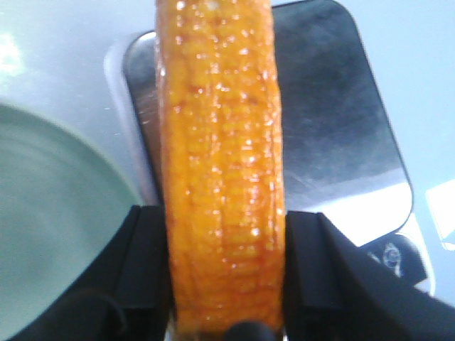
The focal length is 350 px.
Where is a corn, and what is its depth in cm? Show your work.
Position in the image: (220, 106)
Edge pixels: (161, 168), (281, 163)
Span in pixels = sqrt((281 - 161)^2 + (168 - 163)^2) = 120 px
True span: about 3.1 cm
Depth = focal length * true span / span in pixels = 350 * 3.1 / 120 = 9.0 cm
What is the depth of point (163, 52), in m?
0.09
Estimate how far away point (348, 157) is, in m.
0.19
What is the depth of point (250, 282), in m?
0.09
